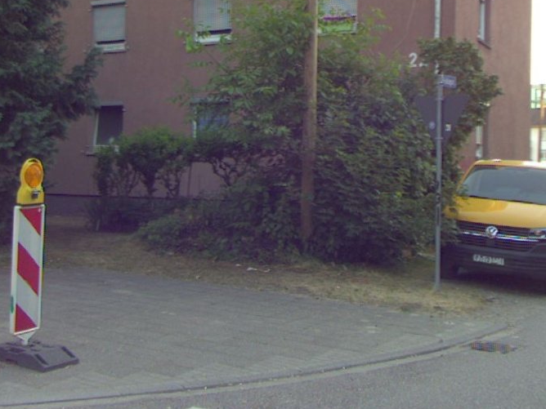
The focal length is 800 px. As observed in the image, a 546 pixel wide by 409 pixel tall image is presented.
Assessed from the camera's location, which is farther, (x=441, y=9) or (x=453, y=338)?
(x=441, y=9)

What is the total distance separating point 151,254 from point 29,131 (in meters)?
2.85

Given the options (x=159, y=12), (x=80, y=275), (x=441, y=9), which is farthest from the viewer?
(x=159, y=12)

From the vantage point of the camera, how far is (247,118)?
1304 centimetres

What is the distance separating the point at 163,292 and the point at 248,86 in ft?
14.2

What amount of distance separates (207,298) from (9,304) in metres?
4.03

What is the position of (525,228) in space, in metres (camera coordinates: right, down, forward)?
(3.66, 0.32, 11.99)

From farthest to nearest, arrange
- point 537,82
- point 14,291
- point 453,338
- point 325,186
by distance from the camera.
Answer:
point 537,82, point 325,186, point 453,338, point 14,291

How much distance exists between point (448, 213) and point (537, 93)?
4000 cm

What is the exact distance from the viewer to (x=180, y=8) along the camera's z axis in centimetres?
2085

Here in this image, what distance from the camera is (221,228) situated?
47.1ft

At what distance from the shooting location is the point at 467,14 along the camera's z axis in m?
19.0

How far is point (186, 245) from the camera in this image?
1371cm

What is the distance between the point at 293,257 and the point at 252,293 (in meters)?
1.80

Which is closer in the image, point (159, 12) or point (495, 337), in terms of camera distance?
point (495, 337)

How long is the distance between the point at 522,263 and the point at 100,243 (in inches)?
290

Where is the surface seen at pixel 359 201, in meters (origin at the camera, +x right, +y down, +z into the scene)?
(1.37, -0.06, 12.93)

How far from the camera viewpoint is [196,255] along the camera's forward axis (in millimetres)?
13381

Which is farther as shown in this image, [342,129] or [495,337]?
[342,129]

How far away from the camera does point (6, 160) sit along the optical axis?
40.8 ft

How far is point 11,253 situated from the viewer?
6.53 metres

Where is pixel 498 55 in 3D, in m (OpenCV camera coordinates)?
(6.07, -3.90, 22.02)

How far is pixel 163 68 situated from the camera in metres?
21.1
